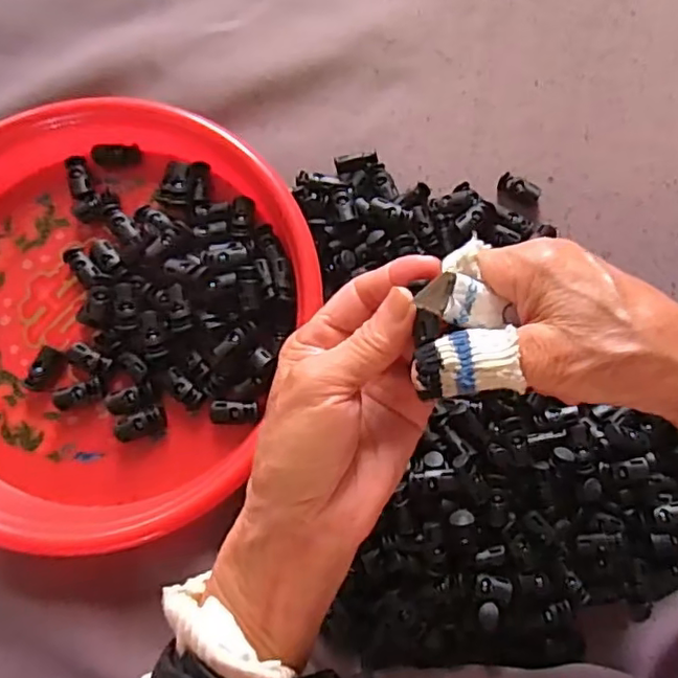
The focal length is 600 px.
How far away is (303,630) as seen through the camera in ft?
0.849

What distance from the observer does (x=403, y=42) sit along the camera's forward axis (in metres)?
0.397

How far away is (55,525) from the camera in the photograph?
14.43 inches

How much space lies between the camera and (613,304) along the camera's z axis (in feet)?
0.691

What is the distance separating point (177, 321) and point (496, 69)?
0.260 meters

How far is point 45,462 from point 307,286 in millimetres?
186

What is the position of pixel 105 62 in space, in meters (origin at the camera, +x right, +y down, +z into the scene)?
(-0.146, -0.181, 0.417)

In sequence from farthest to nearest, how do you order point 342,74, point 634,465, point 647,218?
point 342,74, point 647,218, point 634,465

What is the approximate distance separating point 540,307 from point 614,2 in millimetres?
286

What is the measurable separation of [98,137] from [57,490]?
8.47 inches

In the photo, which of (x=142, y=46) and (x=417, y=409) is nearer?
(x=417, y=409)

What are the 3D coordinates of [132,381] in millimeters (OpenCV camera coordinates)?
(-116, 24, 382)

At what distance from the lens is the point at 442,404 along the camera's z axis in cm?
34.2

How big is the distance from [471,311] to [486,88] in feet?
0.710

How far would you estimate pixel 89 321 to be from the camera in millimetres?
386

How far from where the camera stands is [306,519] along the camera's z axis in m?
0.245

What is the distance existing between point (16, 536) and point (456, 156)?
33.3 cm

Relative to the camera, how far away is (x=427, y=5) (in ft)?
1.303

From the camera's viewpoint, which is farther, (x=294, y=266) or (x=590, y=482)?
(x=294, y=266)

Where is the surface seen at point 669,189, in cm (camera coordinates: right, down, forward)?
(21.7, -9.8, 36.1)

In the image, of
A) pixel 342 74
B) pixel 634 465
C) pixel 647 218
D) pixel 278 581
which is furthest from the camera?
pixel 342 74

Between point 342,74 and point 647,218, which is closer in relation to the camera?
point 647,218

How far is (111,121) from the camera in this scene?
0.399m
